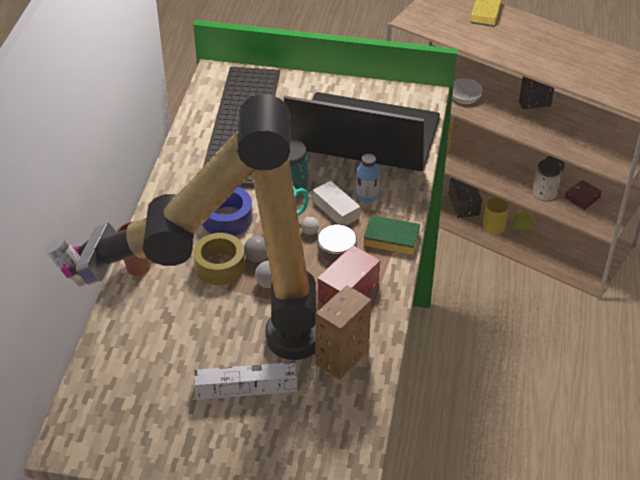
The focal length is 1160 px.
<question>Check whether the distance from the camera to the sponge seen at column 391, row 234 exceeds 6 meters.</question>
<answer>nope</answer>
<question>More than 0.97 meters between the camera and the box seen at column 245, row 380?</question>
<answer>yep</answer>
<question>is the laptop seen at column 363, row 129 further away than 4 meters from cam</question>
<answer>nope</answer>
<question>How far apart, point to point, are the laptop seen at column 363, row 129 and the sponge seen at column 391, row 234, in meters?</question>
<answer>0.26 meters</answer>
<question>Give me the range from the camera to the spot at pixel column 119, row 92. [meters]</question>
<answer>2.72 meters</answer>
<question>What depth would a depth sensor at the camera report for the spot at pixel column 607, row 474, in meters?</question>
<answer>3.08 meters</answer>
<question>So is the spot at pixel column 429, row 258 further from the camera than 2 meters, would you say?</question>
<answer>yep</answer>
